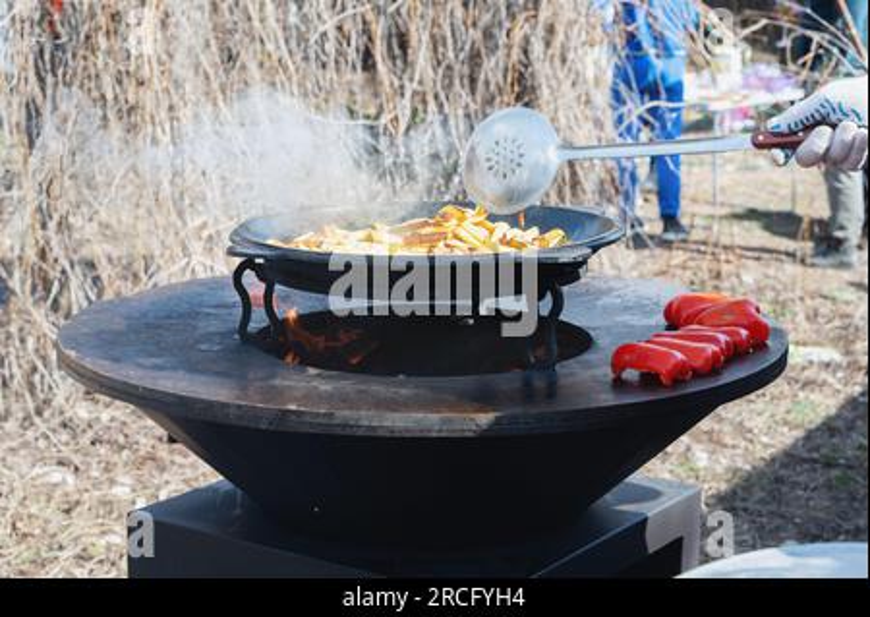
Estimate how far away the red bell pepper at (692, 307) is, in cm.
292.4
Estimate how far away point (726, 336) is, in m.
2.641
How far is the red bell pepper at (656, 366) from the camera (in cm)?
237.5
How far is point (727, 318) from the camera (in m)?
2.771
